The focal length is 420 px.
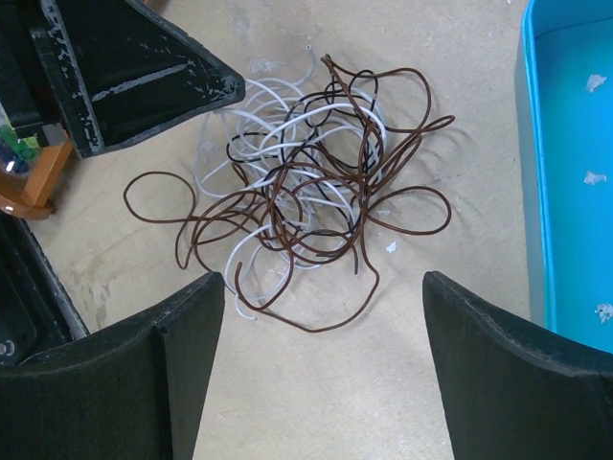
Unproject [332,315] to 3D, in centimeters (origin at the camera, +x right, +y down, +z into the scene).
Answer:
(1.7, 5.4, 25.9)

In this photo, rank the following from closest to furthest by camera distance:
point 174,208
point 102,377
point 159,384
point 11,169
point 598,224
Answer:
point 102,377
point 159,384
point 598,224
point 174,208
point 11,169

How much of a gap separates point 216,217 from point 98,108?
13.4cm

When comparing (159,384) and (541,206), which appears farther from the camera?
(541,206)

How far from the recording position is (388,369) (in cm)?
24.3

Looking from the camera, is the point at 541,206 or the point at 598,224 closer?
the point at 541,206

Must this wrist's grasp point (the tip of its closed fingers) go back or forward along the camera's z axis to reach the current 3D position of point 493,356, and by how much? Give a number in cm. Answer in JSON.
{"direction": "back", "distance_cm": 6.5}

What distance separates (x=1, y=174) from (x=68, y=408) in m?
0.388

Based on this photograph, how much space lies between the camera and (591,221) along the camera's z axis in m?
0.203

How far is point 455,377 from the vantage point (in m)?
0.110

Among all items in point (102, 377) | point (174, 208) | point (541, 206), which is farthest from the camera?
point (174, 208)

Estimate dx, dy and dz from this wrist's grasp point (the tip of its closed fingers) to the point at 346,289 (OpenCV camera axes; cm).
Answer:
(1.9, 2.0, 10.8)

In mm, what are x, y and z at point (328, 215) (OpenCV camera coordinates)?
(14, -9, 266)

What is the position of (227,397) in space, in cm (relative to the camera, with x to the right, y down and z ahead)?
(-5.4, 11.5, 28.7)

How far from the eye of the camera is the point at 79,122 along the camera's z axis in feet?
0.536

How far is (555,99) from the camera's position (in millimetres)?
213

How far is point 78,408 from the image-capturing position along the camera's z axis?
0.064 metres

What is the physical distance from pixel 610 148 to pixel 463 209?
0.254ft

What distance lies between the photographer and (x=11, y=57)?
150mm

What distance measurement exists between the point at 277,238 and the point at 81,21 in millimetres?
156

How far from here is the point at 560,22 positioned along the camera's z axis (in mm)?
204

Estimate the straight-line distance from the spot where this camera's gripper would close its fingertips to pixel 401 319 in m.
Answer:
0.111

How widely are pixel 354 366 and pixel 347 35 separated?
209 mm

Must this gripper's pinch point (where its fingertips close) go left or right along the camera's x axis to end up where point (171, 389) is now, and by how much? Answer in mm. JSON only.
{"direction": "left", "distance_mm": 38}

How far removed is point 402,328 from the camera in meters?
0.241

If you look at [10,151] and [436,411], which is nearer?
[436,411]

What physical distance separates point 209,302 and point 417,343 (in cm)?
14.8
